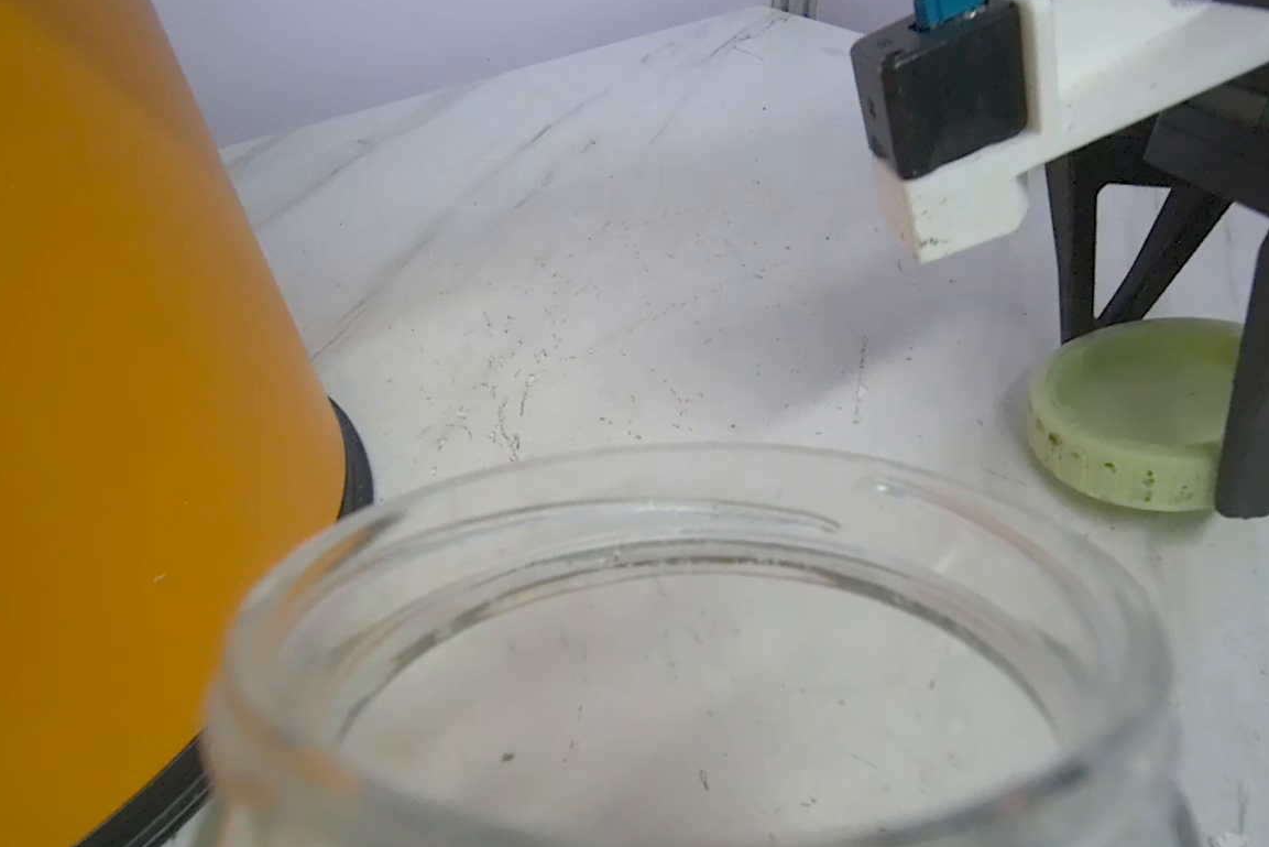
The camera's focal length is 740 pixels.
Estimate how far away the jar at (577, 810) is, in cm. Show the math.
Actual size: about 22.0 cm
Opposite edges: (210, 810), (1184, 810)
Size in pixels = 1184 - 210 = 974 px
Distance from the camera = focal length * actual size / size in pixels = 740 * 22.0 / 974 = 16.7 cm
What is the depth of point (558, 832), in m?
0.164
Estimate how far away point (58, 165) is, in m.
0.126
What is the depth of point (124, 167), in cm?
14.0
